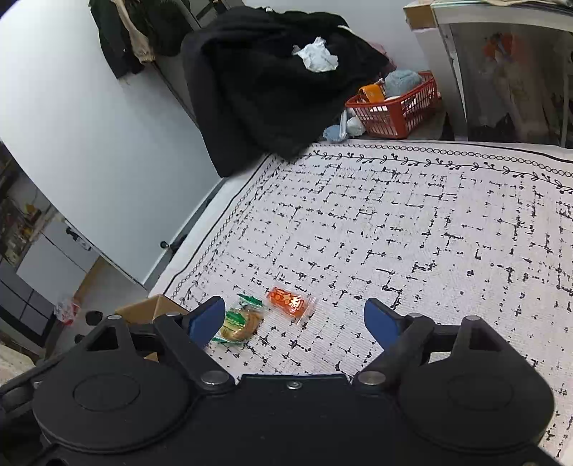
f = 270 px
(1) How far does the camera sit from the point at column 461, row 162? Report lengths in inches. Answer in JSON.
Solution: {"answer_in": 12.4}
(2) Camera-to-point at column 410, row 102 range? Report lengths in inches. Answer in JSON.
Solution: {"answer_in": 16.0}
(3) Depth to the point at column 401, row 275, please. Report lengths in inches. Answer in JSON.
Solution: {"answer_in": 10.7}
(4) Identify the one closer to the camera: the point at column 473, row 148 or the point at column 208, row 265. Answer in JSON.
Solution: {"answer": "point at column 473, row 148"}
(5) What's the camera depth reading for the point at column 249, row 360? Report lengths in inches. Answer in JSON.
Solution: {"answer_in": 11.9}
